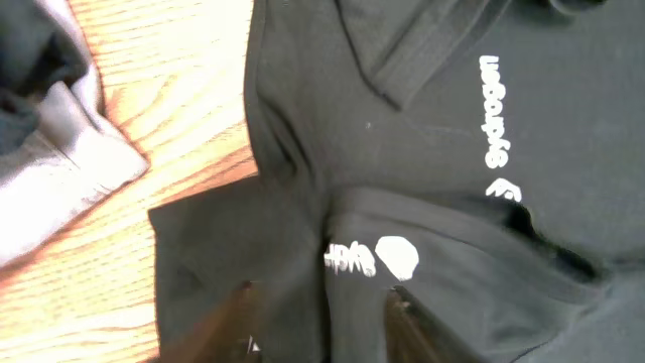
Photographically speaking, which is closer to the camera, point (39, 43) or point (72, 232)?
point (39, 43)

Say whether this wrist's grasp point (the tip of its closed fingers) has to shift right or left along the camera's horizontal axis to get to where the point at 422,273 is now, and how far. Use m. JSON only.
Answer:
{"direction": "right", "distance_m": 0.056}

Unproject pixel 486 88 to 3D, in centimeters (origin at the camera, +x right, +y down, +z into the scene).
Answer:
(9.2, -5.3, 18.4)

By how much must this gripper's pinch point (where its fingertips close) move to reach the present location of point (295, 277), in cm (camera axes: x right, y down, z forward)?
(-1.4, 1.9, 8.5)

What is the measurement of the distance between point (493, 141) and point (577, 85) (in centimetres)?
6.0

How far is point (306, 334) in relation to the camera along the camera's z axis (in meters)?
0.182

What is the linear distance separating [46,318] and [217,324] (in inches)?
7.41

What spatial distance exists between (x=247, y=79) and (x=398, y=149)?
0.094 metres

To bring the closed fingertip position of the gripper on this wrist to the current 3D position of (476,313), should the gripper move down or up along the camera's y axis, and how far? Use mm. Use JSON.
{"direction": "down", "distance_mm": 40}

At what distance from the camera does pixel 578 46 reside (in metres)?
0.185

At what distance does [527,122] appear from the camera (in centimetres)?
18.6

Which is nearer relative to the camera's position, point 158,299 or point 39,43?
point 39,43

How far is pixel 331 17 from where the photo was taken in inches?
7.21

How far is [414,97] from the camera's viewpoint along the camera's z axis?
18.2 cm

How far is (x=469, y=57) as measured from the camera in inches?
7.19

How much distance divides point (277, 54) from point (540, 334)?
0.220m

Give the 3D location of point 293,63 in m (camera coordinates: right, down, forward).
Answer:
(-0.017, -0.067, 0.184)

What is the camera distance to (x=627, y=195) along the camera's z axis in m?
0.190

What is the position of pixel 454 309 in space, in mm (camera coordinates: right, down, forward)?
(74, 71, 184)

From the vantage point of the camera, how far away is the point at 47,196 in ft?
0.503

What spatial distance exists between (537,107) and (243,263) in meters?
0.189

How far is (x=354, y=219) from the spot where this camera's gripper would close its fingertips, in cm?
8.7

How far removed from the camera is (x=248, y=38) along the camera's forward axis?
0.606 feet

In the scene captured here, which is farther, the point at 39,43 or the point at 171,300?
the point at 171,300

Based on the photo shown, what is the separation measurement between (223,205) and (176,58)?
3.41 inches
